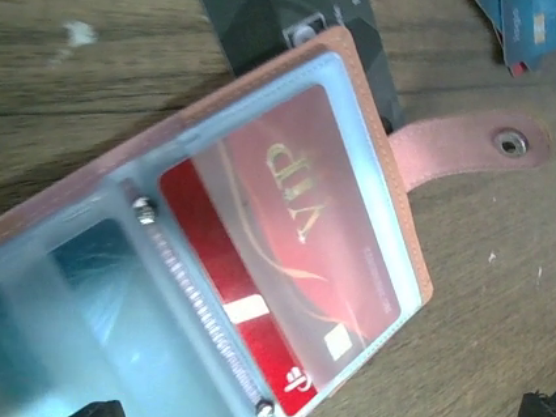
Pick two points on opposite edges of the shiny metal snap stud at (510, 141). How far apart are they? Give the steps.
Actual size ~ 1.0 cm
Edge pixels: (499, 130), (523, 154)
Size in pixels = sqrt((523 - 499)**2 + (154 - 130)**2) = 34 px
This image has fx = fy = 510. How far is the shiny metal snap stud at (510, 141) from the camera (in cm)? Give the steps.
Depth = focal length * actual size / size in pixels = 510 * 1.0 / 34 = 15.0 cm
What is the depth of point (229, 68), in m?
0.132
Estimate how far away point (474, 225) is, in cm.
21.5
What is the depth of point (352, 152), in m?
0.151
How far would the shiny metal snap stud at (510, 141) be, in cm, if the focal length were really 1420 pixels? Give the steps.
Depth = focal length * actual size / size in pixels = 1420 * 1.0 / 34 = 41.8 cm
